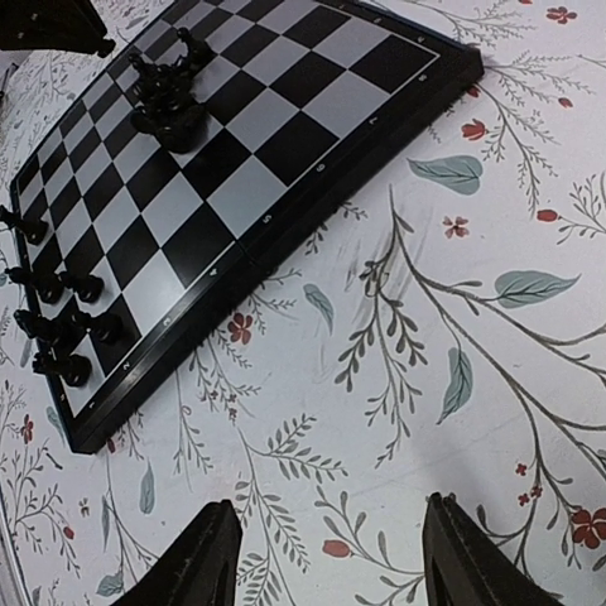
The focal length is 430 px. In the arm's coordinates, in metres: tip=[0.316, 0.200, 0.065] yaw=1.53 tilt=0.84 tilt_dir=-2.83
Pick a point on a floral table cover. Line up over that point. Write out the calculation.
Floral table cover: at (495, 333)
Where the gripper would land: (386, 491)
Offset right in the image ≈ 0.044 m
Offset up in the image ≈ 0.055 m
Image right, in the arm's axes = (cos(yaw), sin(yaw)) = (cos(1.53), sin(1.53)) = (0.041, 0.999)
Image up, in the arm's axes = (-sin(yaw), cos(yaw)) = (-0.999, 0.041)
Move = offset right × image right + offset up × image up = 0.044 × (0.041, 0.999) + 0.055 × (-0.999, 0.041) = (-0.053, 0.046) m
Goal = tip + move = (0.316, 0.200) + (-0.053, 0.046) = (0.263, 0.246) m
Distance to move = √((-0.053)² + 0.046²) = 0.070 m
Lined up before the move (within 0.02 m)? 0.070 ≥ 0.02, so no
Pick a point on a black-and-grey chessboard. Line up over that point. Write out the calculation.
Black-and-grey chessboard: at (316, 91)
Where the gripper would land: (386, 491)
Offset right in the image ≈ -0.017 m
Offset up in the image ≈ 0.178 m
Image right, in the arm's axes = (cos(yaw), sin(yaw)) = (cos(1.53), sin(1.53)) = (0.041, 0.999)
Image up, in the arm's axes = (-sin(yaw), cos(yaw)) = (-0.999, 0.041)
Move = offset right × image right + offset up × image up = -0.017 × (0.041, 0.999) + 0.178 × (-0.999, 0.041) = (-0.179, -0.010) m
Goal = tip + move = (0.316, 0.200) + (-0.179, -0.010) = (0.137, 0.190) m
Distance to move = √((-0.179)² + (-0.010)²) = 0.179 m
Lined up before the move (within 0.02 m)? 0.179 ≥ 0.02, so no
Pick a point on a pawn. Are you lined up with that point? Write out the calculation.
Pawn: at (89, 287)
Where the gripper would land: (386, 491)
Offset right in the image ≈ -0.149 m
Offset up in the image ≈ 0.096 m
Image right, in the arm's axes = (cos(yaw), sin(yaw)) = (cos(1.53), sin(1.53)) = (0.041, 0.999)
Image up, in the arm's axes = (-sin(yaw), cos(yaw)) = (-0.999, 0.041)
Move = offset right × image right + offset up × image up = -0.149 × (0.041, 0.999) + 0.096 × (-0.999, 0.041) = (-0.102, -0.145) m
Goal = tip + move = (0.316, 0.200) + (-0.102, -0.145) = (0.214, 0.055) m
Distance to move = √((-0.102)² + (-0.145)²) = 0.177 m
Lined up (within 0.02 m)? 0.177 ≥ 0.02, so no
